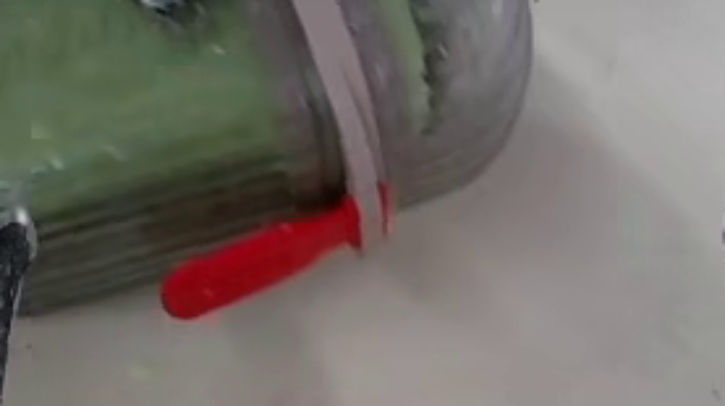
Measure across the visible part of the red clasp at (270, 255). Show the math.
True size ≈ 3.3 cm
Edges: (164, 301), (359, 218)
Apparent size = √((359 - 164)² + (301 - 218)²) = 212 px
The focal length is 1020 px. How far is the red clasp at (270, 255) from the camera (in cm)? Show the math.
Depth = focal length · true size / apparent size = 1020 · 3.3 / 212 = 15.9 cm
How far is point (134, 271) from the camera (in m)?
0.163
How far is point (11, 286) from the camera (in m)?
0.094
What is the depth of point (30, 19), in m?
0.156
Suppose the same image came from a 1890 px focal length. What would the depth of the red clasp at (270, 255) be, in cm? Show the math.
Depth = focal length · true size / apparent size = 1890 · 3.3 / 212 = 29.4 cm
